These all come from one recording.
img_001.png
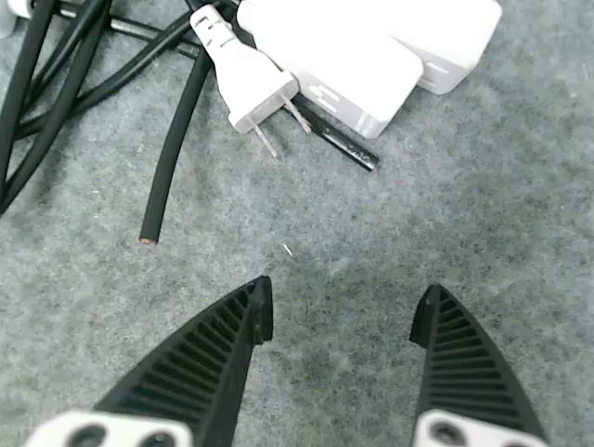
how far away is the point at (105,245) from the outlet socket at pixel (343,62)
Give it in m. A straight line from the outlet socket at pixel (343,62) to the point at (105,245) would be 0.096 metres long.
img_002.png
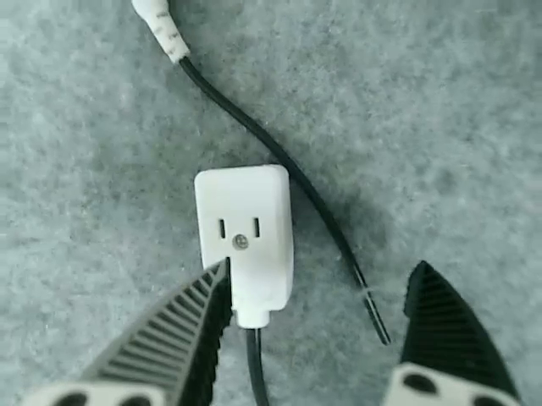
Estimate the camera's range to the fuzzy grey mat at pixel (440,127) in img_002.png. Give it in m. The z-distance from the camera to the fuzzy grey mat at pixel (440,127) in img_002.png is 0.129 metres.
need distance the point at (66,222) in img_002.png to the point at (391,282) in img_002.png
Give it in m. The point at (66,222) in img_002.png and the point at (391,282) in img_002.png are 0.136 metres apart.
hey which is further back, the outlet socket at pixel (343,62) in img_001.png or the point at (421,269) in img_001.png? Of the outlet socket at pixel (343,62) in img_001.png and the point at (421,269) in img_001.png, the camera is farther from the point at (421,269) in img_001.png.
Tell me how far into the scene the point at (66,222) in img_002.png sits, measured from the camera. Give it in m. Seen from the camera, the point at (66,222) in img_002.png lies at a depth of 0.165 metres.
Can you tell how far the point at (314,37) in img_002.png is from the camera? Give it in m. The picture puts the point at (314,37) in img_002.png at a depth of 0.131 metres.
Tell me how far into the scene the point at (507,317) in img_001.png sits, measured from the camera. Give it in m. The estimated depth of the point at (507,317) in img_001.png from the camera is 0.138 metres.
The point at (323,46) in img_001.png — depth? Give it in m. The estimated depth of the point at (323,46) in img_001.png from the camera is 0.119 metres.
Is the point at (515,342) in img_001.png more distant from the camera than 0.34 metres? no
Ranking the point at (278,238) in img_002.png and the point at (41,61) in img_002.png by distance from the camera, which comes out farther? Between the point at (41,61) in img_002.png and the point at (278,238) in img_002.png, the one that lies farther from the camera is the point at (41,61) in img_002.png.
